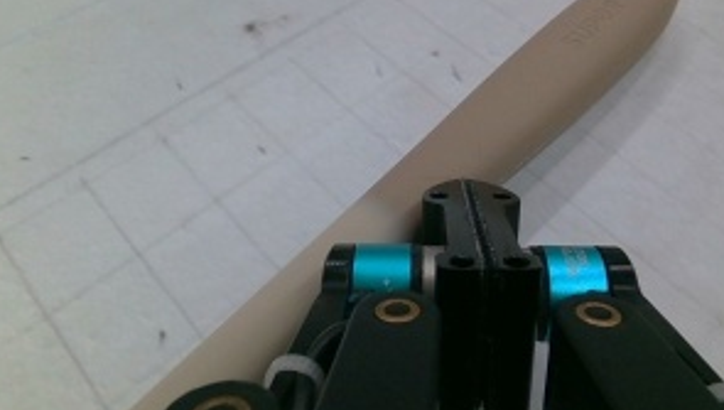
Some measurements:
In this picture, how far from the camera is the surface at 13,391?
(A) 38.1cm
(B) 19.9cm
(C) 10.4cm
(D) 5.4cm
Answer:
(C)
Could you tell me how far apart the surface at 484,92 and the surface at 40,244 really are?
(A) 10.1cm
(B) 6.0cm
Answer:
(A)
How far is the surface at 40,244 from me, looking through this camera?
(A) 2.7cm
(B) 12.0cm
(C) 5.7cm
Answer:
(B)
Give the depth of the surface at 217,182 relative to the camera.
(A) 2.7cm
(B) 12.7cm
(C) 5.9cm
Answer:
(B)
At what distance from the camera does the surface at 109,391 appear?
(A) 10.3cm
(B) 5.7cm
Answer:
(A)
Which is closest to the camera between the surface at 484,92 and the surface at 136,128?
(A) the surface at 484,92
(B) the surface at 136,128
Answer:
(A)
